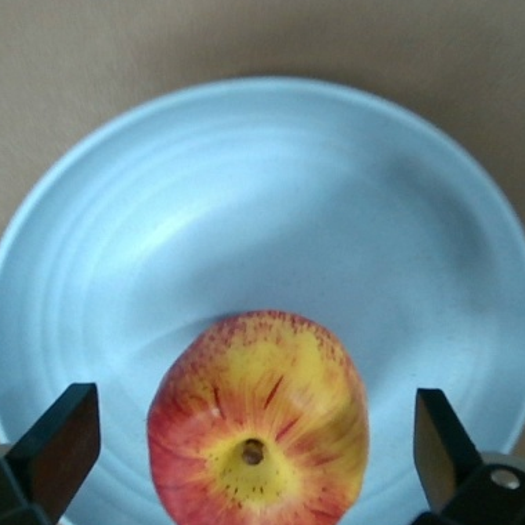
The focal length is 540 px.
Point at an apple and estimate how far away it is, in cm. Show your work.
Position in the image: (254, 434)
Edges: (148, 426), (368, 426)
Apparent size = 368 - 148 = 220 px
Physical size ≈ 6.7 cm
Distance = focal length · physical size / apparent size = 540 · 6.7 / 220 = 16.4 cm
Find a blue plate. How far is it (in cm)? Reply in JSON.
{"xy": [261, 185], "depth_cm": 19.7}
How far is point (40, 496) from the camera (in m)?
0.12
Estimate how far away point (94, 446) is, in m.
0.15
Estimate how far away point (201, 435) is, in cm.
15.6
